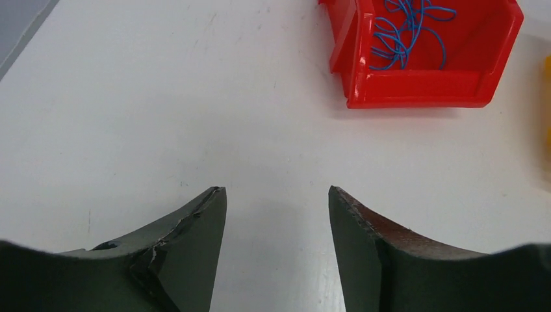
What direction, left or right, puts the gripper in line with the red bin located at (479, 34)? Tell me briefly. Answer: right
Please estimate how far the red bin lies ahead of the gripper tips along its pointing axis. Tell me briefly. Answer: 13.9 cm from the fingertips.
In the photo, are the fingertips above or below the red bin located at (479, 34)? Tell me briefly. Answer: The fingertips appear below the red bin located at (479, 34) in the photo.
